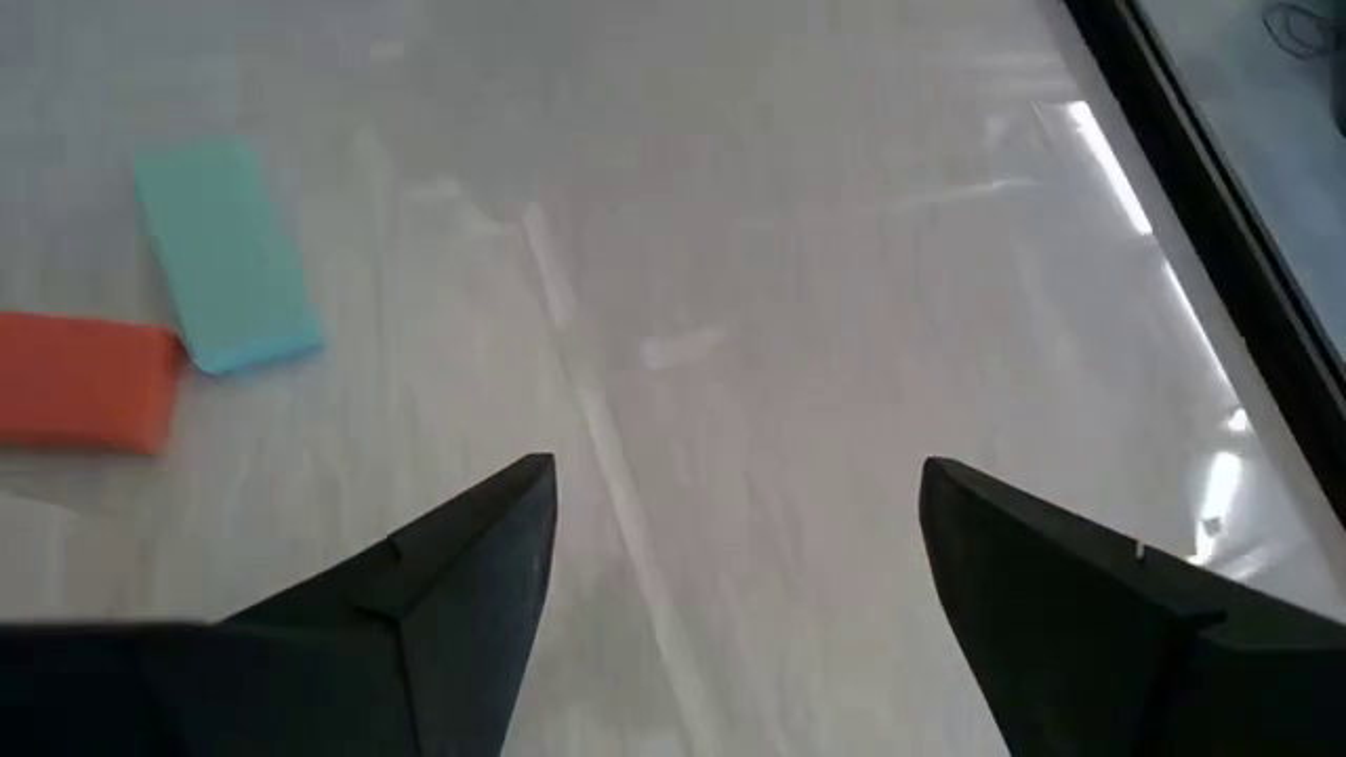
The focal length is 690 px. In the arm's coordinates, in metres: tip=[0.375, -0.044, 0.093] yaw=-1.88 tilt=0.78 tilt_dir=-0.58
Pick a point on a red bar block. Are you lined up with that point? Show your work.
Red bar block: at (91, 369)
Where the gripper would land if lowered vertically: (618, 563)
Gap right in the image ~ -0.134 m
Gap up in the image ~ 0.037 m
Image right, in the arm's axes = (cos(yaw), sin(yaw)) = (cos(-1.88), sin(-1.88)) = (-0.304, -0.953)
Image up, in the arm's axes = (-sin(yaw), cos(yaw)) = (0.953, -0.304)
Move = gap right * image right + gap up * image up = -0.134 * (-0.304, -0.953) + 0.037 * (0.953, -0.304) = (0.076, 0.116) m
New position = tip + move = (0.375, -0.044) + (0.076, 0.116) = (0.451, 0.072) m
Length of the move = sqrt(0.076**2 + 0.116**2) = 0.139 m
Lined up (within 0.02 m)? 0.139 >= 0.02, so no
